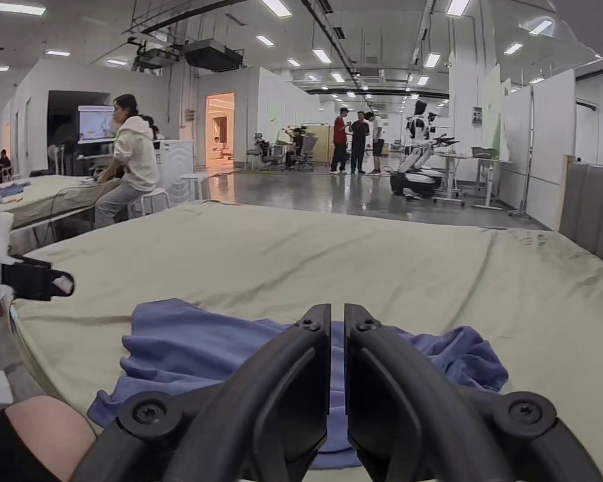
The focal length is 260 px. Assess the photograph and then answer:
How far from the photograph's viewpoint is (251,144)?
7.238 meters

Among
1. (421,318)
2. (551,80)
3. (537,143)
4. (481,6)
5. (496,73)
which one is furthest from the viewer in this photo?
(481,6)

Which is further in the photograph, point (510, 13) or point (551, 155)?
point (510, 13)

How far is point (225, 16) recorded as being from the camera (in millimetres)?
6204

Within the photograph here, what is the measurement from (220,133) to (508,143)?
25.492ft

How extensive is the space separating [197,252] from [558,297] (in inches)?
39.51

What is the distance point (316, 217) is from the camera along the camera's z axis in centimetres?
114.9

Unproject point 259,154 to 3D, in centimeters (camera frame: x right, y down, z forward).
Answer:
(-116.9, -227.8, 668.1)

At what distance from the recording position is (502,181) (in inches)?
126.96

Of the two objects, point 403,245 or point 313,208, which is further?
point 313,208

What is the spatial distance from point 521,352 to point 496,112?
154.40 inches

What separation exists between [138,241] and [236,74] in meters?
7.731

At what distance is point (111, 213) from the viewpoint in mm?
1556

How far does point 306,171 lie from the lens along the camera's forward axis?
22.807ft

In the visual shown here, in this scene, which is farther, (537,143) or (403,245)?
(537,143)

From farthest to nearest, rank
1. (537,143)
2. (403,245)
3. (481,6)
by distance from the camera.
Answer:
(481,6) > (537,143) > (403,245)

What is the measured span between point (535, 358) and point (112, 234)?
1.303 meters

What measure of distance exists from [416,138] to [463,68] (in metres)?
3.091

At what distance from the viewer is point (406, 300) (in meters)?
0.521

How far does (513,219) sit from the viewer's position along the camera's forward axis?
2.586m

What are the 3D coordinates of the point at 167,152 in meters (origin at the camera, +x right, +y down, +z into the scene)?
(-1.497, -0.909, 2.533)

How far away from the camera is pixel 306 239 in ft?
2.893

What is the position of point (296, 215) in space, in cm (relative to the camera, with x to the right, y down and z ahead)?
(-2.1, -11.2, 116.5)
